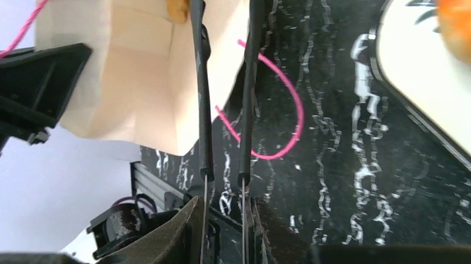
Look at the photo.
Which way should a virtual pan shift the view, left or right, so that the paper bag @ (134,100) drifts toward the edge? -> Right.
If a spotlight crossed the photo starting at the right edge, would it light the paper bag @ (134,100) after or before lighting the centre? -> After.
